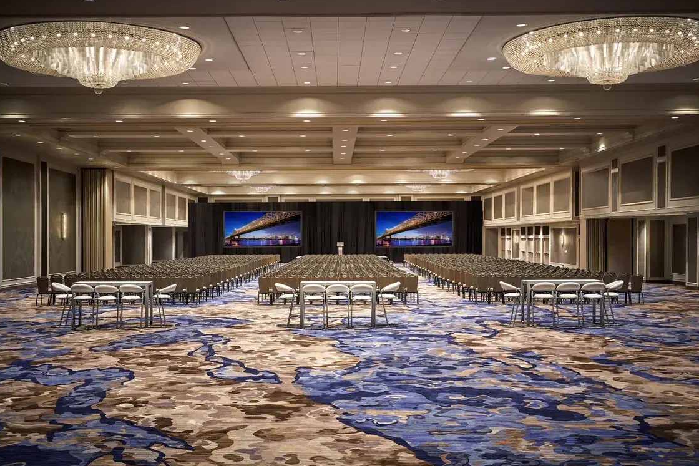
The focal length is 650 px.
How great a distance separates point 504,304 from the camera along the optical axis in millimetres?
14305

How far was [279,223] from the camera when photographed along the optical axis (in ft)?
132

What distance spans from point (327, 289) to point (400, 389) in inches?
172

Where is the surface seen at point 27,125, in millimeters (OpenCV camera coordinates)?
(-7464, -2485, 15230)

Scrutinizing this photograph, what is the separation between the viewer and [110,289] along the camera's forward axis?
10228mm

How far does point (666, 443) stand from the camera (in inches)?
174

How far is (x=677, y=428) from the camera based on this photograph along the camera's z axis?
4.78 metres

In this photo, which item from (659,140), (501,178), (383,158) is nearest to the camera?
(659,140)

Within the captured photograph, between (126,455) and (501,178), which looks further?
(501,178)

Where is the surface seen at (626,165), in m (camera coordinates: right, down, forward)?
(8.84, -2.15, 20.77)

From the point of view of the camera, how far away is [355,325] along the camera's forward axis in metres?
10.6

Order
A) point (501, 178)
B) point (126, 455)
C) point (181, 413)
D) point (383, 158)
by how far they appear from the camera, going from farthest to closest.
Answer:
point (501, 178) > point (383, 158) > point (181, 413) > point (126, 455)

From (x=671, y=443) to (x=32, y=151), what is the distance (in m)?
20.5

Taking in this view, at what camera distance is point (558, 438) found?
453 cm

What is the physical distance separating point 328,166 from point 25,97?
12.5m

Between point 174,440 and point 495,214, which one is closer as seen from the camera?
point 174,440

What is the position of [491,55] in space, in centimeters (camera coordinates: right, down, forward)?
(255, -319, 1173)

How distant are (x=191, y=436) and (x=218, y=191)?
36.8 meters

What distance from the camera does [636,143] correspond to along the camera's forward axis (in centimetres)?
1895

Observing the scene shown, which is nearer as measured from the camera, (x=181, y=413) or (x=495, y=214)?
(x=181, y=413)

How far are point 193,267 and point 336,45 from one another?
10235 mm

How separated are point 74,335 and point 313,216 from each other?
31.1m

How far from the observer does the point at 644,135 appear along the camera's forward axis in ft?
57.7
